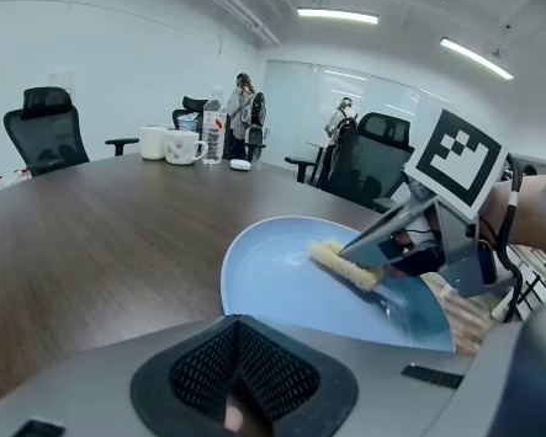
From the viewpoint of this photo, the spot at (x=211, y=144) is 0.53 meters away.
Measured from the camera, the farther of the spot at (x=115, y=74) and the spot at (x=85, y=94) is the spot at (x=115, y=74).
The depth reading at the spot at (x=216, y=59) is 2.87 meters.
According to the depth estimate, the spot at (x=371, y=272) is 0.21 meters from the camera.
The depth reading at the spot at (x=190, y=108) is 1.49 meters.
